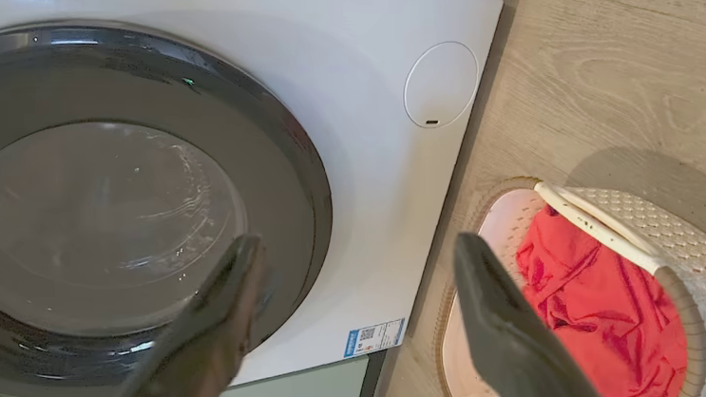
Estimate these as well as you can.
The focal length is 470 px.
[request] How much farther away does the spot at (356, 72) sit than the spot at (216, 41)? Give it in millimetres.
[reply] 80 mm
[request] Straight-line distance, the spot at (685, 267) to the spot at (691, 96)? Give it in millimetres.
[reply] 184 mm
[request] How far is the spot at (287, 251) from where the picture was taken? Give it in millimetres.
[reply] 592 mm
